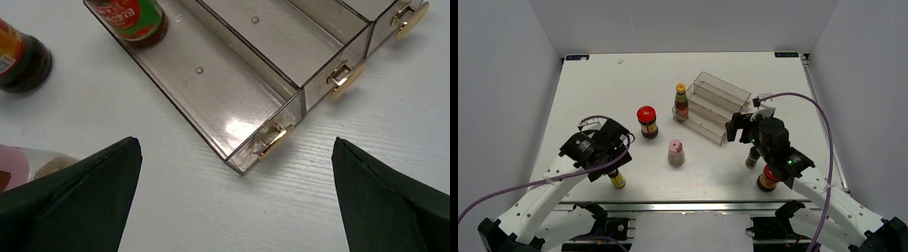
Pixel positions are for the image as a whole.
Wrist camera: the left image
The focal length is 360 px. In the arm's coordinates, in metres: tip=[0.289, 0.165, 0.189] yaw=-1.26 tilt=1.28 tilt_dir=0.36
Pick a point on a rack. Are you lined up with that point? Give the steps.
Rack: at (286, 20)
Spot straight below the gripper: (279, 203)
Offset right in the picture ≈ 0.013 m
Offset up in the picture ≈ 0.181 m
Picture right, in the arm's axes = (cos(yaw), sin(yaw)) = (cos(-1.26), sin(-1.26)) = (0.306, -0.952)
Picture up, in the arm's axes = (-sin(yaw), cos(yaw)) = (0.952, 0.306)
Move = offset right × picture right + offset up × picture up = 0.013 × (0.306, -0.952) + 0.181 × (0.952, 0.306) = (0.176, 0.043) m
Target = tip + move = (0.289, 0.165) + (0.176, 0.043) = (0.465, 0.208) m
Distance to move = √(0.176² + 0.043²) = 0.181 m
Lined up (within 0.02 m)? 0.181 ≥ 0.02, so no
